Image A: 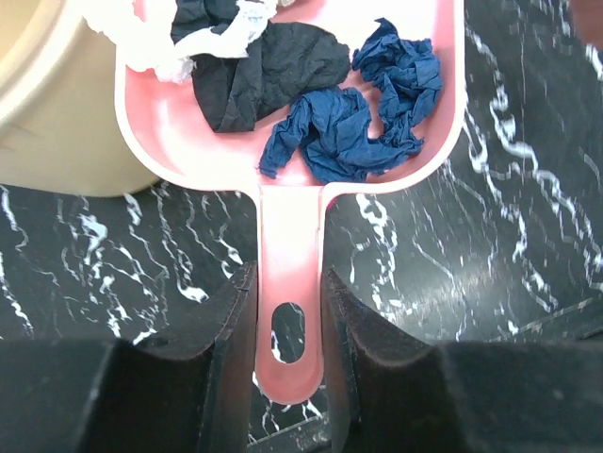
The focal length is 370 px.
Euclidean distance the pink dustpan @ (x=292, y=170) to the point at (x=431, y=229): 265 millimetres.
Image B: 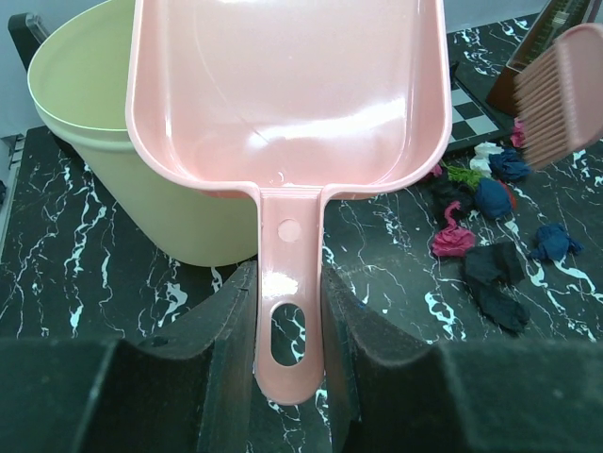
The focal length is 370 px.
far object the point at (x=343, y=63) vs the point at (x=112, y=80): The point at (x=112, y=80).
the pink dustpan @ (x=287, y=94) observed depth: 182 millimetres.
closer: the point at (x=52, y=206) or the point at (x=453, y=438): The point at (x=453, y=438).
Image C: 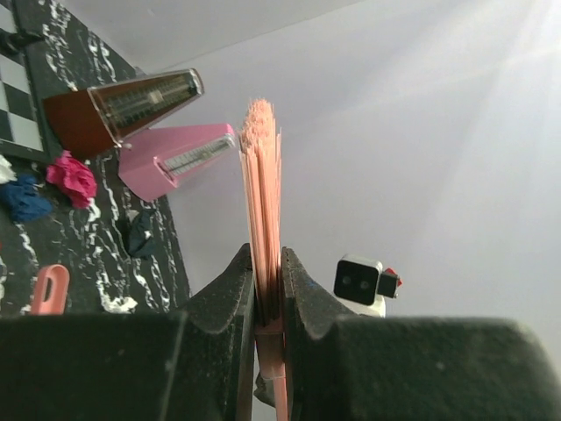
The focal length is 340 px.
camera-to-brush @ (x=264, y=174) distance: 102 millimetres.
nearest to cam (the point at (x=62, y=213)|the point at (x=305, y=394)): The point at (x=305, y=394).
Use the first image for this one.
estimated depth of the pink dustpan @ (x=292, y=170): 179 millimetres.
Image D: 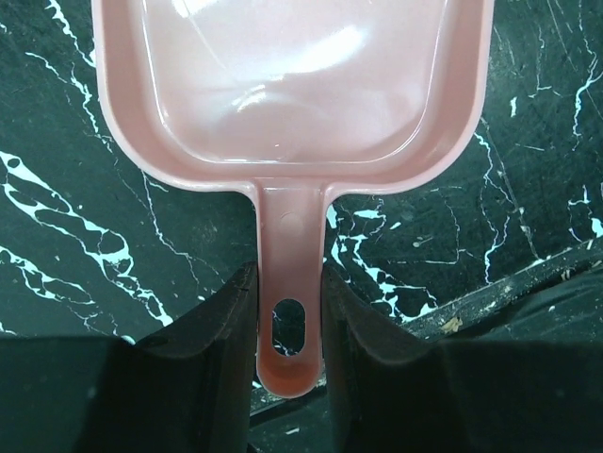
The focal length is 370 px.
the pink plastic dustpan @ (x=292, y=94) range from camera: 154 millimetres.
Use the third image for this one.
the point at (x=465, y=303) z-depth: 636 millimetres.
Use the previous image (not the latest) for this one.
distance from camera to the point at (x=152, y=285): 584 millimetres.
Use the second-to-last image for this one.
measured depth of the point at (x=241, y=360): 75 millimetres.
